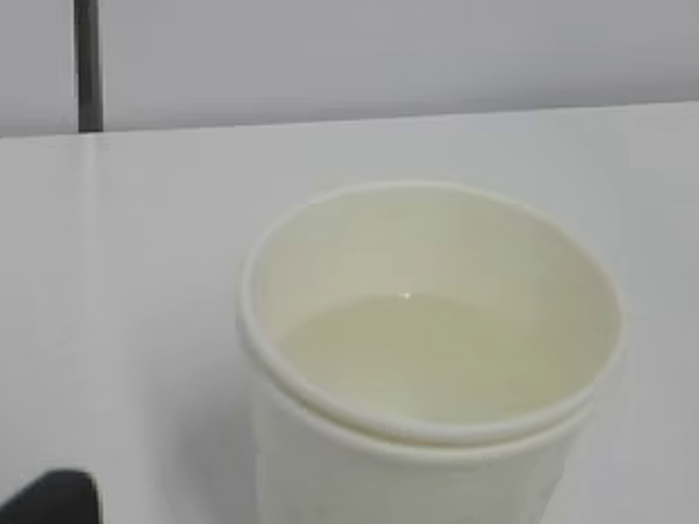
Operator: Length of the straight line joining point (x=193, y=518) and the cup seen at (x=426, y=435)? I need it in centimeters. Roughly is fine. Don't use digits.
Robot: Eleven centimetres.
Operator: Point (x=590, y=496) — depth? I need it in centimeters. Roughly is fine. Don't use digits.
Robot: Twenty-seven centimetres.
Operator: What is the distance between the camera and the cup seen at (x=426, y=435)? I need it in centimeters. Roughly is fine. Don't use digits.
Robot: Sixteen centimetres.
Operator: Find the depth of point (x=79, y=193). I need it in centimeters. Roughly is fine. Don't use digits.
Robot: Thirty-seven centimetres.
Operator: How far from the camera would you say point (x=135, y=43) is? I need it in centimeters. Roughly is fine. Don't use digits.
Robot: Forty centimetres.
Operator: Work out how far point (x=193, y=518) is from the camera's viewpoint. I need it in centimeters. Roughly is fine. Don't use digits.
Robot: Twenty-six centimetres.
